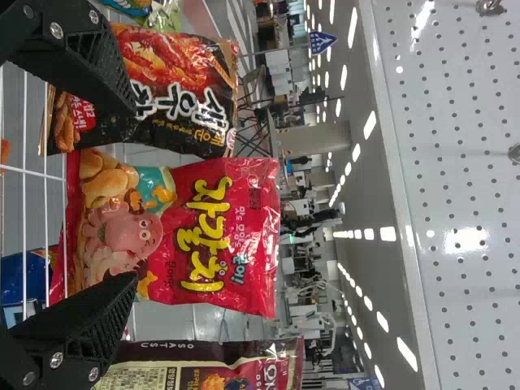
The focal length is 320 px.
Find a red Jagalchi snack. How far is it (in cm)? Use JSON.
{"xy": [196, 227], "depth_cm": 31.9}
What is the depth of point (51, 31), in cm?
9.3
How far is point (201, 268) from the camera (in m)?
0.323
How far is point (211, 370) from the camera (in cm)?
30.6
